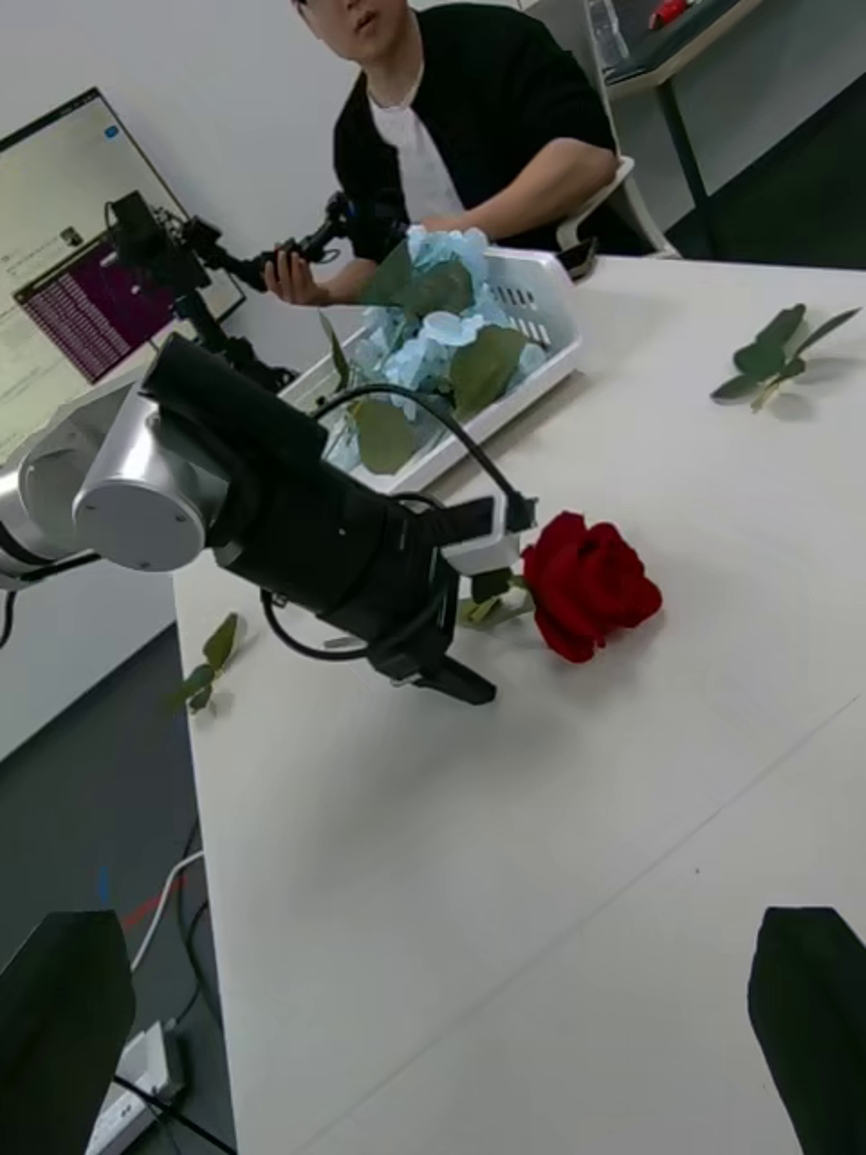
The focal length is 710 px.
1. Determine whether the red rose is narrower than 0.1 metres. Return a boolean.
True
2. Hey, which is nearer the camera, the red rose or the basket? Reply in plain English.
The nearer one is the red rose.
